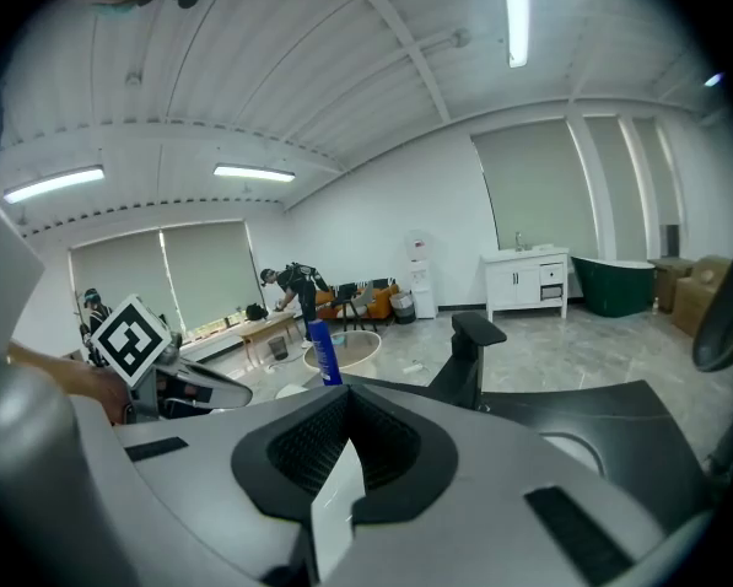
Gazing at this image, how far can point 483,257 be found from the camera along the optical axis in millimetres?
2098

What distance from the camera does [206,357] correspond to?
243.6 centimetres

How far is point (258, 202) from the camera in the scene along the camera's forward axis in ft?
10.897

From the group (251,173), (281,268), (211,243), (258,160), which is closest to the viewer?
(251,173)

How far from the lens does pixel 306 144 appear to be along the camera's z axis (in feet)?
6.763

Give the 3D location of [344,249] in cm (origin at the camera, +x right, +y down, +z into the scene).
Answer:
(-41.1, -81.7, 339.8)

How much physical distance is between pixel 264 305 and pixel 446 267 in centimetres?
353.2

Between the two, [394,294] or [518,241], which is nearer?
[518,241]

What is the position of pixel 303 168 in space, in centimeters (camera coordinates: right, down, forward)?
(-103.2, -211.2, 267.8)

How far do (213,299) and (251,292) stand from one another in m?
0.776

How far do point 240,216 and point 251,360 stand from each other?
2.733 m

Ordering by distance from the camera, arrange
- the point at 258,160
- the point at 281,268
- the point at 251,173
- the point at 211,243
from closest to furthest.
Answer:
the point at 251,173 → the point at 258,160 → the point at 211,243 → the point at 281,268

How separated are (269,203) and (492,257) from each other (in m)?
4.228

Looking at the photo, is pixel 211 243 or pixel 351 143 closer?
pixel 351 143

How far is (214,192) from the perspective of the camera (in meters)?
2.306

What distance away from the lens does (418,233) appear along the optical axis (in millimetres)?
2523

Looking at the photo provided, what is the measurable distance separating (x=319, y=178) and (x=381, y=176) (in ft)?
3.923

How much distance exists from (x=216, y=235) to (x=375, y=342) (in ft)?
11.549

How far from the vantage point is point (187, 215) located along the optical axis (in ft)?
7.328

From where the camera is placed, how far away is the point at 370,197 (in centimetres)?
287.9

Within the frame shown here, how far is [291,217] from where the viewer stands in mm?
3875

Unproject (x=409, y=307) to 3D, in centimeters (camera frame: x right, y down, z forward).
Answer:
(60.7, 20.0, 258.8)
